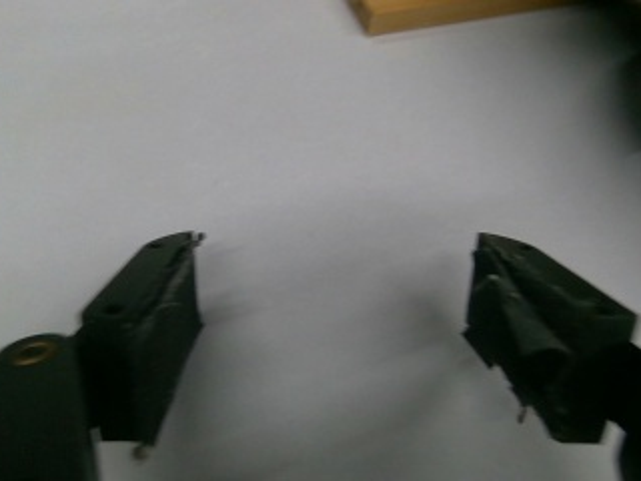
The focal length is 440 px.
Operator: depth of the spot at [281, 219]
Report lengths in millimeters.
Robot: 121 mm
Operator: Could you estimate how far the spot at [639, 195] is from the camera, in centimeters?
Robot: 14.5 cm
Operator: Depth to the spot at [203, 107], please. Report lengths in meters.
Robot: 0.137 m
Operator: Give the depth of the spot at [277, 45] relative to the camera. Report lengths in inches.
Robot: 6.1 in
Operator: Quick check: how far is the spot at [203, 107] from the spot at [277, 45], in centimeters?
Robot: 4.0 cm
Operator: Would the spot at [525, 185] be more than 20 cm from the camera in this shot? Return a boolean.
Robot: false
